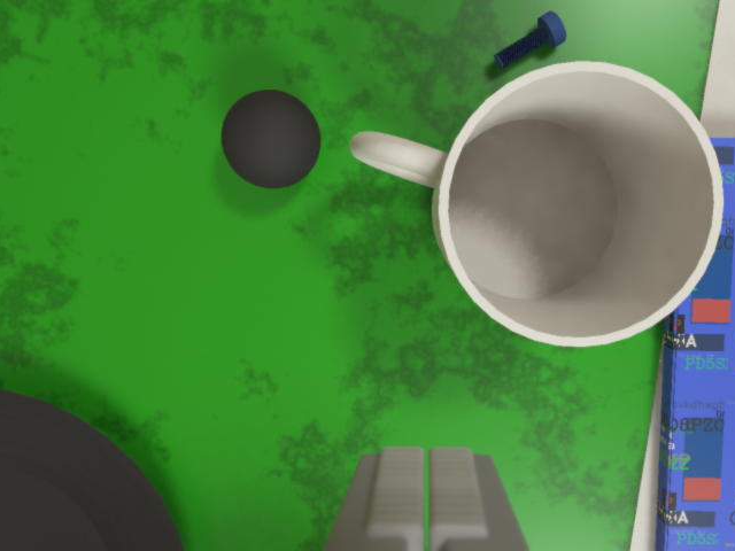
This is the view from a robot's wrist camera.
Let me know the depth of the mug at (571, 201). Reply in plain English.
The depth is 11.2 in.
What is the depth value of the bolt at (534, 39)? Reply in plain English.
Roughly 10.8 in from the viewpoint.
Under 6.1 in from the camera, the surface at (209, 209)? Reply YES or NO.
NO
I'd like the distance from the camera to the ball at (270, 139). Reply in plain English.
Somewhere near 10.1 in.
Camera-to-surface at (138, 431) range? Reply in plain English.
I'd say 12.5 in.
